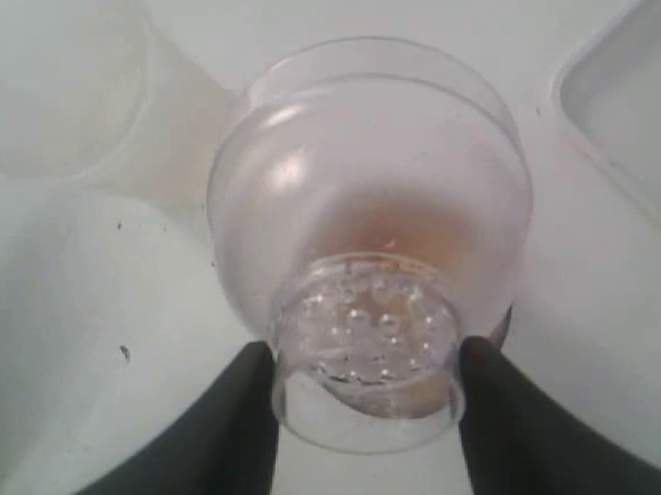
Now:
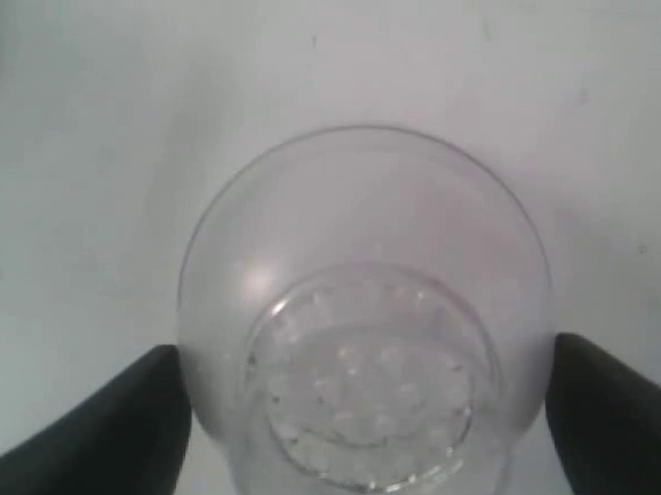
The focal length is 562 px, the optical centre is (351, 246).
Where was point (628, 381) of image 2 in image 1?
on the gripper
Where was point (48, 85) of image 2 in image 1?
[539, 369]
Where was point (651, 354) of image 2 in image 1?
out of view
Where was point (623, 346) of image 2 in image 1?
out of view
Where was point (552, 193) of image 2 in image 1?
out of view
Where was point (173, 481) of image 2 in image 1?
on the gripper
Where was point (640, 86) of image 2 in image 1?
out of view
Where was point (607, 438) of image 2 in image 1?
on the gripper
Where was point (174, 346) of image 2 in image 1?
on the gripper
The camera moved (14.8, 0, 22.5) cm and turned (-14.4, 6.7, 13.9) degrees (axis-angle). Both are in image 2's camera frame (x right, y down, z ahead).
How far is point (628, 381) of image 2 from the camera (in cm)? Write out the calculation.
Match in image 1: it moves with the camera, so can't triangulate
Estimated depth ~ 9.5 cm
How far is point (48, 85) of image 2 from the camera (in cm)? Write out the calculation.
Match in image 1: (539, 369)
Lens distortion: small
Corrected for the turn = (539, 369) rotated by (14.4, -6.7, -13.9) degrees = (473, 187)
Shift in x = 473 - 48 = 425 px
Pixels from centre = 473 - 351 = 122 px
Depth = (focal length * move right - pixels from centre * move ahead) / shift = (562 * 14.8 - 122 * 22.5) / 425 = (8317.6 - 2745) / 425 = 5572.6 / 425 = 13.1 cm
